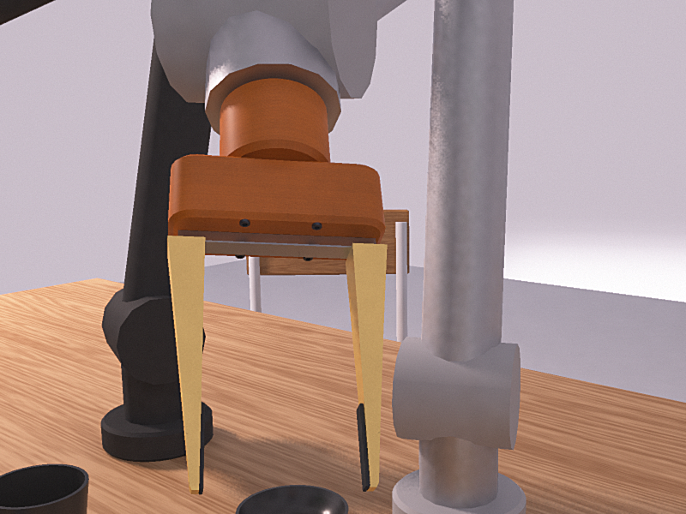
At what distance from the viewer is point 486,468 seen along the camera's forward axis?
0.726 meters

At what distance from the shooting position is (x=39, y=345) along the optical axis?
142.5 cm

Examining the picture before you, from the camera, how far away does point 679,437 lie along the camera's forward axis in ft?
3.167

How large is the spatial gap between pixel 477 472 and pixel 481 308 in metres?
0.146

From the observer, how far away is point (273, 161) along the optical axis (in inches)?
15.54

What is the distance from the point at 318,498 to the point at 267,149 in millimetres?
491

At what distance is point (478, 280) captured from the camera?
71.4cm

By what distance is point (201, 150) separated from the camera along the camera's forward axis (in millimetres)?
927

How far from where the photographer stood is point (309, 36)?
1.384 ft

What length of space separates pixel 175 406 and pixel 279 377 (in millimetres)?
288

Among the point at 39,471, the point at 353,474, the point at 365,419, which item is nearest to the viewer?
the point at 365,419

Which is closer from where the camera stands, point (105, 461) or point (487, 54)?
point (487, 54)

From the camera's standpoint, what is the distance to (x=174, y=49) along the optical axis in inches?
17.59

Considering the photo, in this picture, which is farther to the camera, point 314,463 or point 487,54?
point 314,463

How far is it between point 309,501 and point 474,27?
471 mm

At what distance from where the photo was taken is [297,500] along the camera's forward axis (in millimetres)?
795

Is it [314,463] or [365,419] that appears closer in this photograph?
[365,419]

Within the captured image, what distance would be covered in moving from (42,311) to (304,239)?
1.437 meters

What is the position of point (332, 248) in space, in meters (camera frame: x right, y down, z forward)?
(-0.005, -0.004, 0.393)

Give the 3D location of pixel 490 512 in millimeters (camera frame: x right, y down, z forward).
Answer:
(130, 226, 717)

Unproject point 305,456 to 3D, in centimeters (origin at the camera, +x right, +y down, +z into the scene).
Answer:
(-4.3, 22.8, 93.2)

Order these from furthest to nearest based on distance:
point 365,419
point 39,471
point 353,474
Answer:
point 353,474, point 39,471, point 365,419

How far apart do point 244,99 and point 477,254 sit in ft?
1.172
